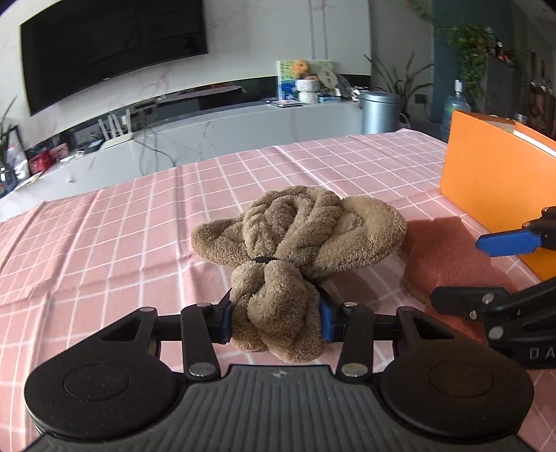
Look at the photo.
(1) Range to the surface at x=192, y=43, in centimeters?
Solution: Depth: 110.0 centimeters.
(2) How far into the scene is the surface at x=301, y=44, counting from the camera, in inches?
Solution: The surface at x=301, y=44 sits about 53.5 inches away.
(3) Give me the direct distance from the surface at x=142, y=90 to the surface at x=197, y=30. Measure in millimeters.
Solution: Estimated: 487 millimeters.
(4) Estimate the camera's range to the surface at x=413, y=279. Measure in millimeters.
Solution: I'd estimate 167 millimeters.
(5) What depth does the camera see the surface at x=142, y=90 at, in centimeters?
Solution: Its depth is about 122.9 centimeters.
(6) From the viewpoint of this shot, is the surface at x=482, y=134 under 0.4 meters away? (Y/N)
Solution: Y
